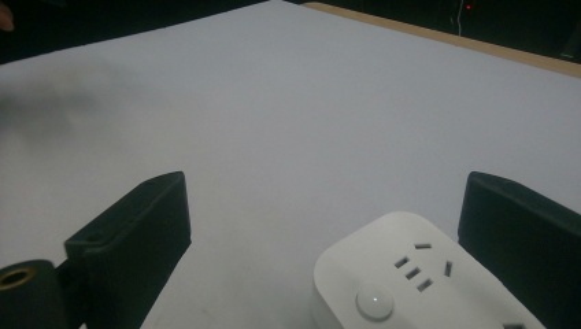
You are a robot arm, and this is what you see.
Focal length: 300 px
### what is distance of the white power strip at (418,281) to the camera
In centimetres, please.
12.4 centimetres

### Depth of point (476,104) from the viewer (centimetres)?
29.1 centimetres

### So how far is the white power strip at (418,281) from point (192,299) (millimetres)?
111 millimetres

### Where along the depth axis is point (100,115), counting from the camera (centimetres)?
29.8 centimetres

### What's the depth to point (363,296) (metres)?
0.119 metres

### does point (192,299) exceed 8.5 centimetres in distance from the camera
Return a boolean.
true

